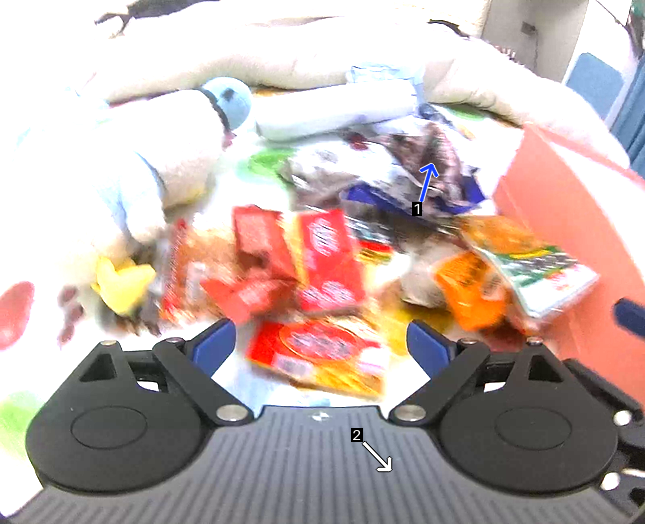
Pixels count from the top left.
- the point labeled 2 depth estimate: 3.9 cm
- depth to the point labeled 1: 23.5 cm
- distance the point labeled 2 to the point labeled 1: 23.8 cm
